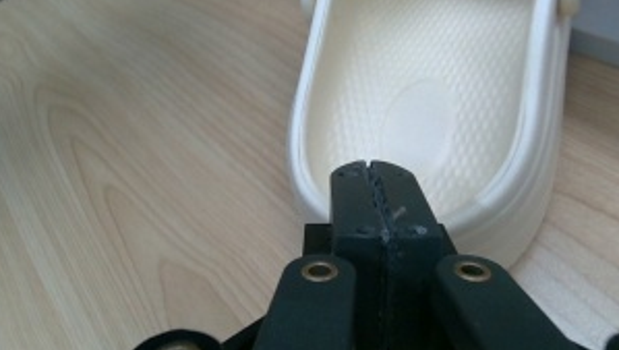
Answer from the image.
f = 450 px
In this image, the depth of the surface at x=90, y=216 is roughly 0.220 meters.
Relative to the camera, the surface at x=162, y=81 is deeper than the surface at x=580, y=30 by 0.079 meters.
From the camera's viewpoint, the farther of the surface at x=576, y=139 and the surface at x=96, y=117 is the surface at x=96, y=117.
